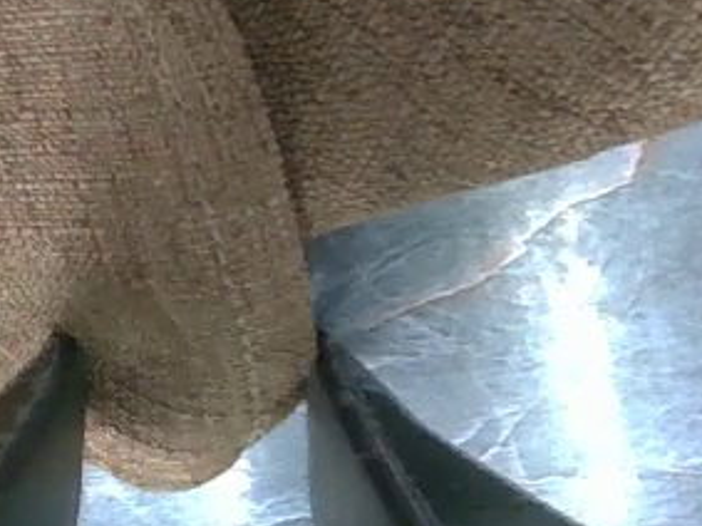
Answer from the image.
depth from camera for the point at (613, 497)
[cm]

17.0

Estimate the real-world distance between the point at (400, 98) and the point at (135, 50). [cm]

2.8

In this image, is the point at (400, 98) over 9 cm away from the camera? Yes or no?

Yes.

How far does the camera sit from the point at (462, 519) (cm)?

8.8

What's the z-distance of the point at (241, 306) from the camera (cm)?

12.7

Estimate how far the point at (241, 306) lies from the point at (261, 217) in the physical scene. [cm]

1.3

